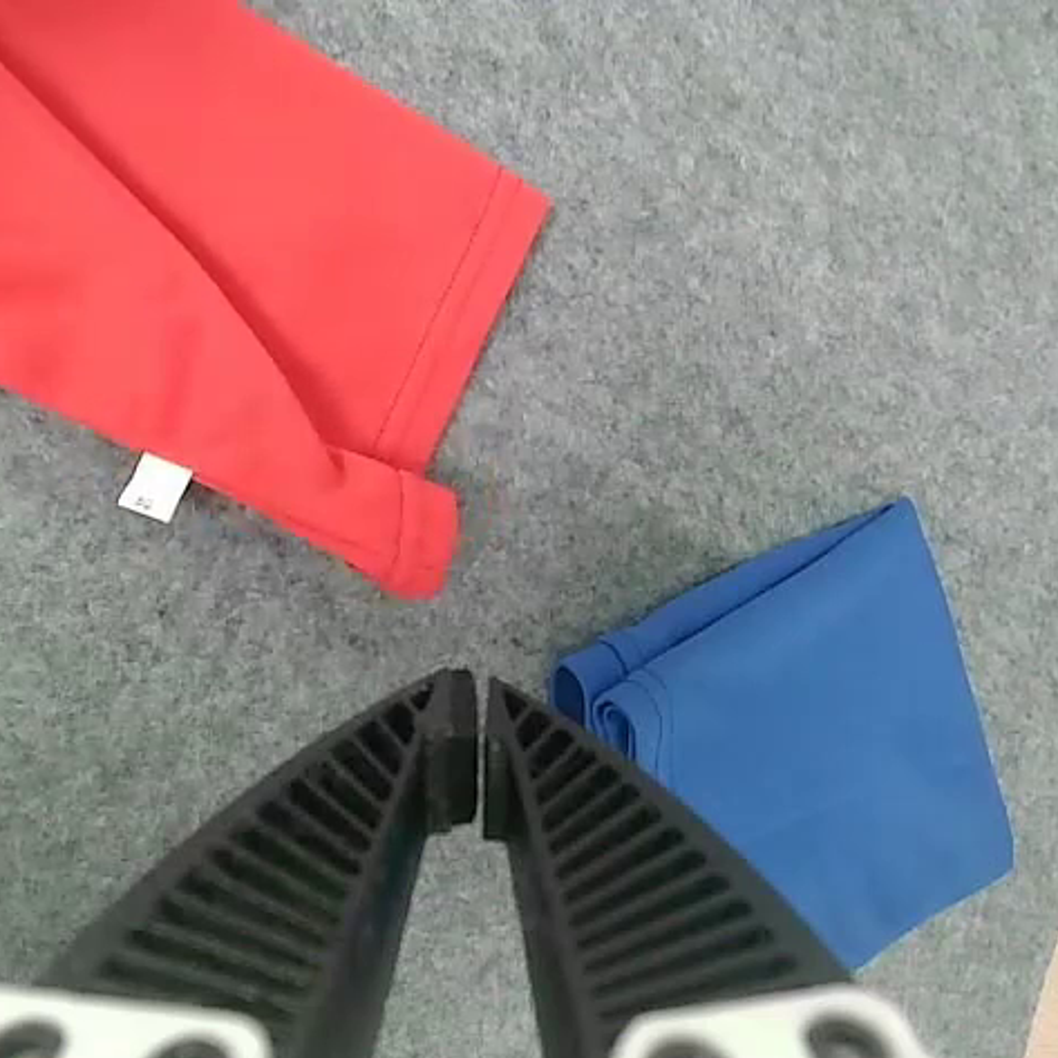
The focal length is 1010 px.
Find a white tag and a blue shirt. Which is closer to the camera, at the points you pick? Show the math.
White tag: pixel (155, 484), depth ≈ 28.5 cm
Blue shirt: pixel (815, 741), depth ≈ 36.8 cm
Compare the depths: 28.5 < 36.8
Answer: white tag
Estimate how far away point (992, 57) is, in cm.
43.5
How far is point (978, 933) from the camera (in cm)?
43.3
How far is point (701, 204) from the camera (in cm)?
36.8
